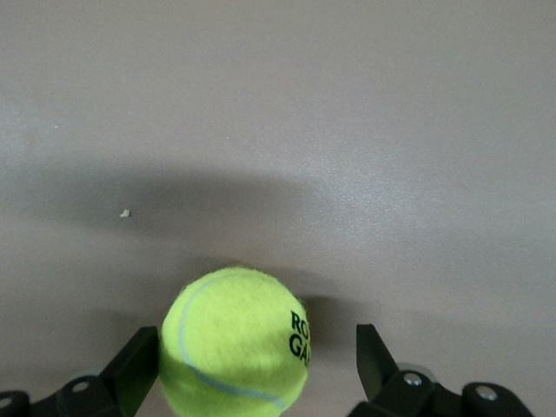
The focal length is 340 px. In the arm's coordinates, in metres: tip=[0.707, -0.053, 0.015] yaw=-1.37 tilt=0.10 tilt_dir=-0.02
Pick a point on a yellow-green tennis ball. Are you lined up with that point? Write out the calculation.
Yellow-green tennis ball: pixel (236, 351)
Spot straight below the gripper: (257, 332)
Gap right in the image ≈ -0.007 m
Gap up in the image ≈ 0.006 m (measured parallel to the ground, though from here the point appears below the landing spot)
Image right, in the arm's axes = (cos(yaw), sin(yaw)) = (cos(-1.37), sin(-1.37)) = (0.199, -0.980)
Image up, in the arm's axes = (-sin(yaw), cos(yaw)) = (0.980, 0.199)
Move = gap right × image right + gap up × image up = -0.007 × (0.199, -0.980) + 0.006 × (0.980, 0.199) = (0.004, 0.008) m
New position = tip + move = (0.707, -0.053) + (0.004, 0.008) = (0.711, -0.045) m
Distance to move = √(0.004² + 0.008²) = 0.009 m
Lined up (within 0.02 m)? 0.009 < 0.02, so yes
